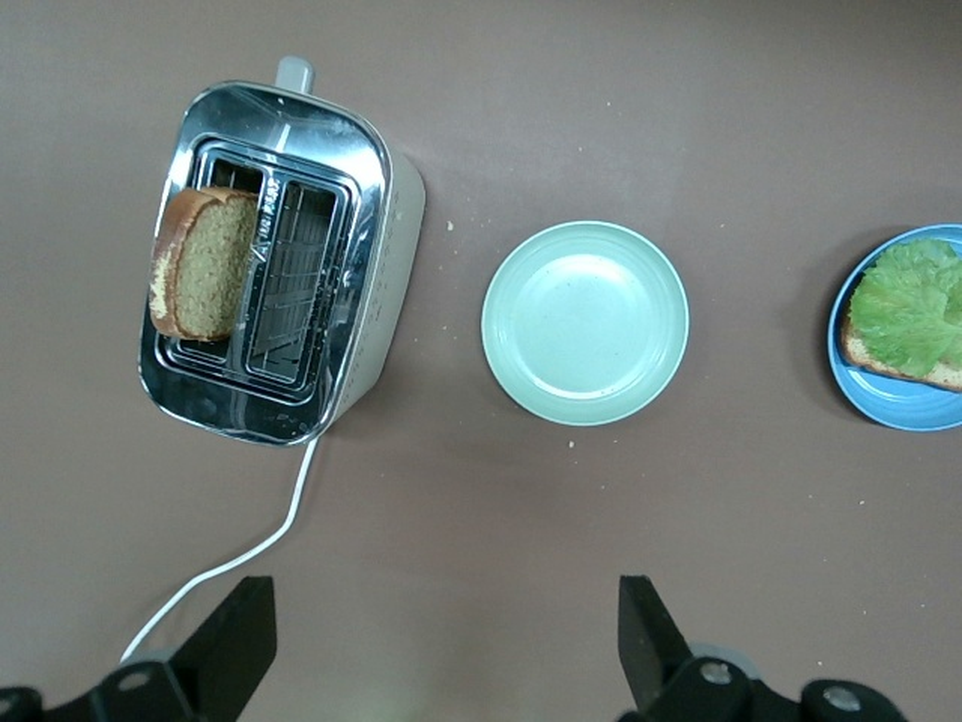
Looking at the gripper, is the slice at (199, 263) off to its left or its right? left
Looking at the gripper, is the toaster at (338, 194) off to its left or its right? left
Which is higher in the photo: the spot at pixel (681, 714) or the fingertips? the fingertips
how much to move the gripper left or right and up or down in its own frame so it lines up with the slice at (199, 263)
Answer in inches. left 7.0in, up 4.3in
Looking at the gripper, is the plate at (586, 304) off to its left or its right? right
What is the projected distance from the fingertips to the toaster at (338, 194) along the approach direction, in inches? about 9.6in
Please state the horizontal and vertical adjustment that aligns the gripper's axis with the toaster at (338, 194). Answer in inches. left 3.5in, up 6.2in
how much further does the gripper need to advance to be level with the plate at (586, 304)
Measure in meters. about 0.421m
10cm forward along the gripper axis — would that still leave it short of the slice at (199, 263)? yes
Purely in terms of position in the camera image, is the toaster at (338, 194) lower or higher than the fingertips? higher
